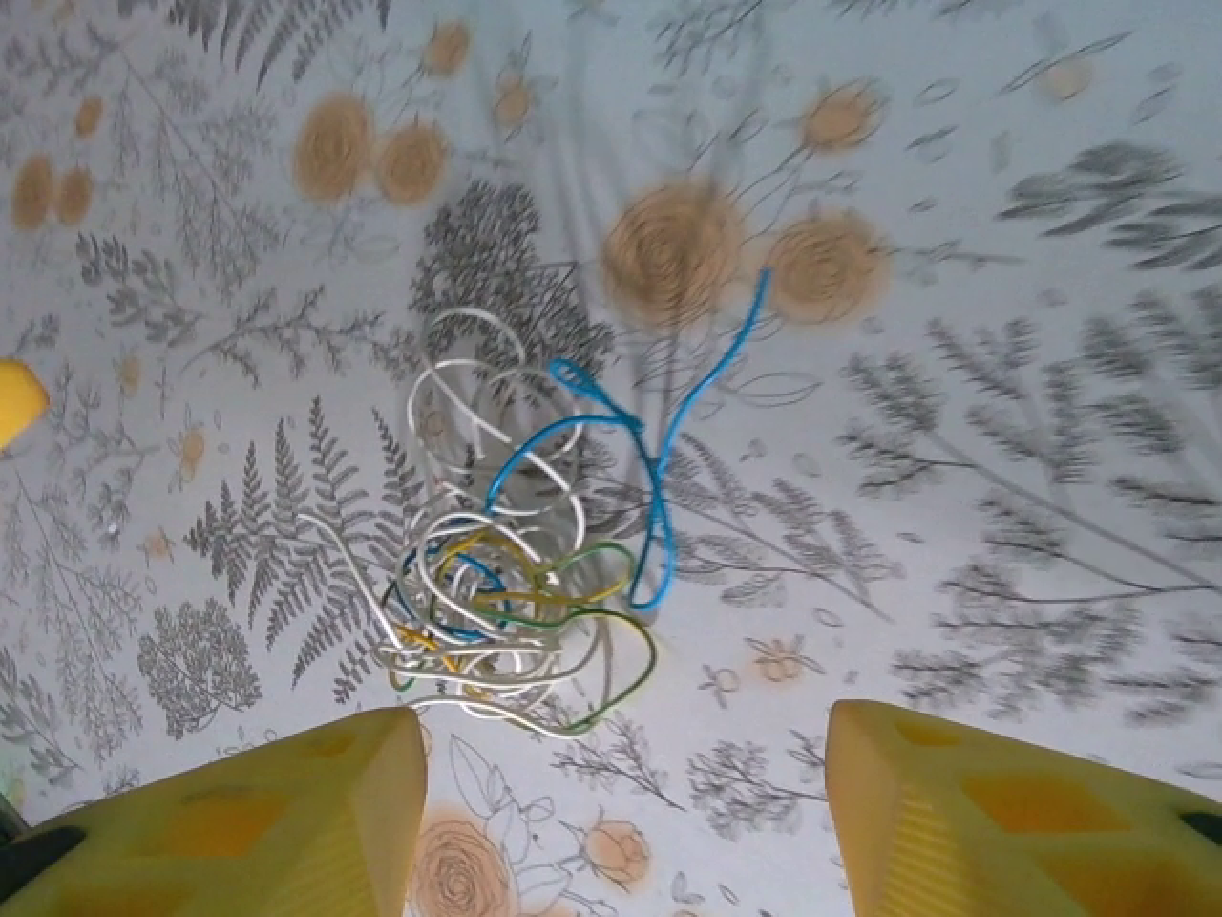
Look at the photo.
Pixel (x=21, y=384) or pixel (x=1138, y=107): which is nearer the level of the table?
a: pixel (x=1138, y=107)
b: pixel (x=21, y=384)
a: pixel (x=1138, y=107)
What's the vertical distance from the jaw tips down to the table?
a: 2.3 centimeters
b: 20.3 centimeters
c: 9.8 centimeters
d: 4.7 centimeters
c: 9.8 centimeters
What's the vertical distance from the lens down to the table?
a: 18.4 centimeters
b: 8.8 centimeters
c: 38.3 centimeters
a: 18.4 centimeters
